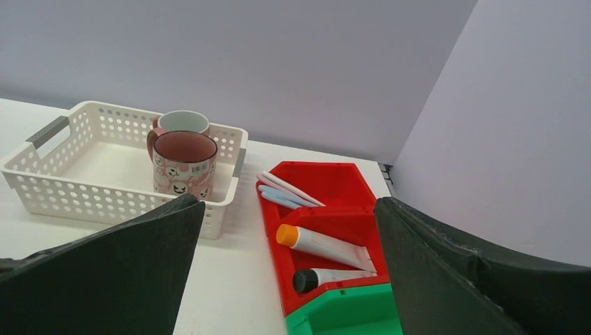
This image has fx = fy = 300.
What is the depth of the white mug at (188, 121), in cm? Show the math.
Real size ≈ 8.1 cm
Opposite edges: (157, 120), (209, 122)
Size in pixels = √((209 - 157)² + (122 - 120)²) = 52 px
Depth = focal length × real size / size in pixels = 300 × 8.1 / 52 = 46.7 cm
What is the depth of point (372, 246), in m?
0.480
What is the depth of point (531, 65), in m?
0.421
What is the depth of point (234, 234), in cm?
46.8
